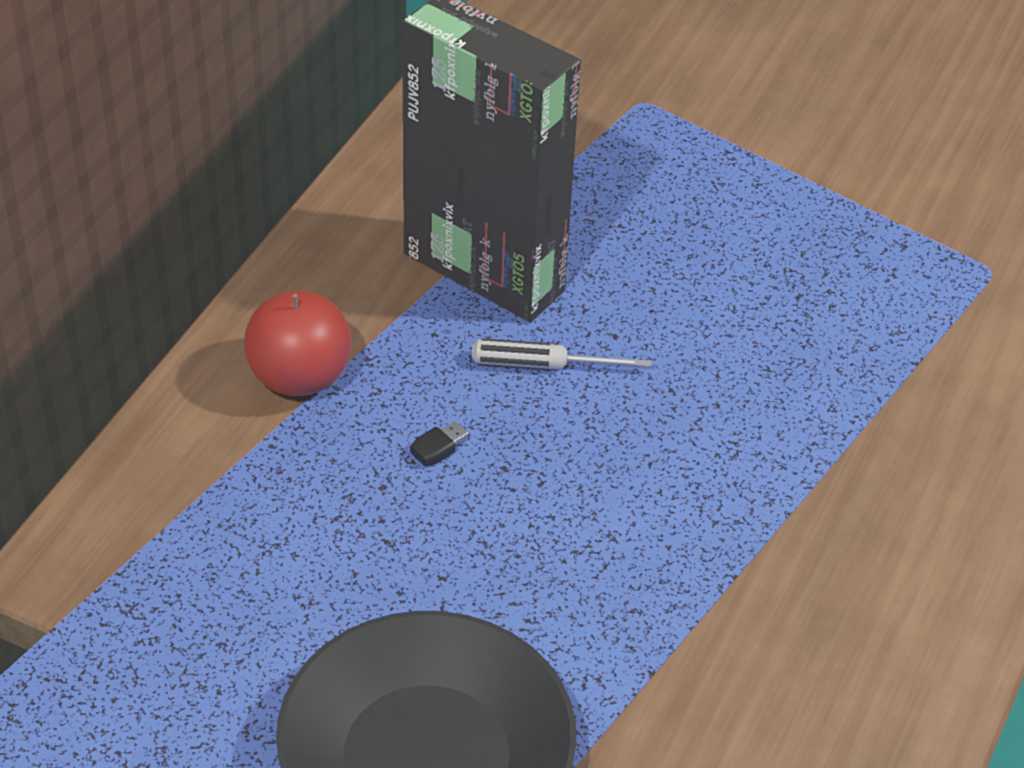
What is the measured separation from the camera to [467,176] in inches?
49.40

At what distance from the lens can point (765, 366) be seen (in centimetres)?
128.3

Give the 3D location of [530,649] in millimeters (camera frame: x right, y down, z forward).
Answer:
(9, 135, 1108)

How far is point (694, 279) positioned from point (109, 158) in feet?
1.878

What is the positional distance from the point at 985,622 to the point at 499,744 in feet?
0.893

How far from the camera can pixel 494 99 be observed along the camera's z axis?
3.937 ft

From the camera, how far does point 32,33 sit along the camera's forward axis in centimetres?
153.6

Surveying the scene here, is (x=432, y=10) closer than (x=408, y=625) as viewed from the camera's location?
No

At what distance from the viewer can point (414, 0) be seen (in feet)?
9.663

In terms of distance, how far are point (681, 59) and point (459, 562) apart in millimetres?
460

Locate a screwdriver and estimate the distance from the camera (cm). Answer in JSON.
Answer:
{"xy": [535, 355], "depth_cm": 126.6}

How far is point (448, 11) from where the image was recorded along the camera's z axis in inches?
47.83

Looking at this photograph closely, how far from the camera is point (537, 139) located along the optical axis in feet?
3.929

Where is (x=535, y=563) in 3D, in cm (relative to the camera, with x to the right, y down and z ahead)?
(1.3, 9.7, 117.7)

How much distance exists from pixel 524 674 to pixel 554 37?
21.43 inches

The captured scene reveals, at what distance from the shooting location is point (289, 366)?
121.8cm

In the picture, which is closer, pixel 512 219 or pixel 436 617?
pixel 436 617

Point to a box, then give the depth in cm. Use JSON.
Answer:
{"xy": [488, 154], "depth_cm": 123.1}

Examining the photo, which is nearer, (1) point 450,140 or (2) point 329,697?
(2) point 329,697
